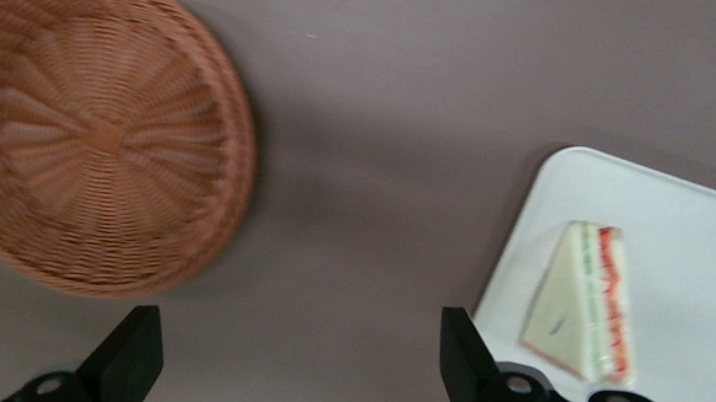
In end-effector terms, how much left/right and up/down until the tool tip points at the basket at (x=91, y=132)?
left 22.1 cm, up 3.2 cm
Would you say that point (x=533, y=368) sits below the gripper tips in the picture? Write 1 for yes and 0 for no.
1
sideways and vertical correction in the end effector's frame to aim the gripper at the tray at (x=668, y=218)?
right 33.0 cm, down 5.1 cm
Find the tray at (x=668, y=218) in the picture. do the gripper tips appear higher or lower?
lower
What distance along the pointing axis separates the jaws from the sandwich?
23.0 cm
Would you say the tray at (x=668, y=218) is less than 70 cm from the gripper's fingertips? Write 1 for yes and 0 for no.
1
